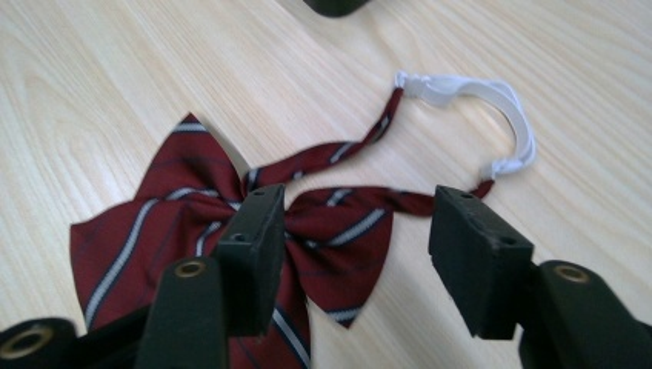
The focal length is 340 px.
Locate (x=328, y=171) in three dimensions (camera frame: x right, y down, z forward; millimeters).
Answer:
(1, -7, 178)

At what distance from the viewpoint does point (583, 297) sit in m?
0.059

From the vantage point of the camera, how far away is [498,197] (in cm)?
17.5

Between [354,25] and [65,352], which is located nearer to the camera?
[65,352]

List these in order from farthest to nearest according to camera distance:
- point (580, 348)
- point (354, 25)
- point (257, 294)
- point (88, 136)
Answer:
1. point (354, 25)
2. point (88, 136)
3. point (257, 294)
4. point (580, 348)

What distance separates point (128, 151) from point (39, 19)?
0.373 ft

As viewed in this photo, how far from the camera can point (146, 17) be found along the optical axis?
0.208m

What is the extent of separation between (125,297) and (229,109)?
10.8 centimetres

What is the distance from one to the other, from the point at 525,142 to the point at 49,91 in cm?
27.1

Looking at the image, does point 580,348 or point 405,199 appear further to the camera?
point 405,199

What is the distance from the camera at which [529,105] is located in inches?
7.52

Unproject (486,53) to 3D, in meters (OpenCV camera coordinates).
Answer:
(0.098, -0.079, 0.201)

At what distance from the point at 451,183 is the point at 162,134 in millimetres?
160

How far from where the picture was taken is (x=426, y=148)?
183 millimetres

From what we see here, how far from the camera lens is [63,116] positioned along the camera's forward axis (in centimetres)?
18.8

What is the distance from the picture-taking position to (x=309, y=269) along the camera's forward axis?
0.511 ft

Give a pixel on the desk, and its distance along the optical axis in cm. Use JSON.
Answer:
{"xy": [116, 93], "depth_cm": 19.2}

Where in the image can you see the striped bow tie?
[176,229]

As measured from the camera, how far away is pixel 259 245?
72 millimetres
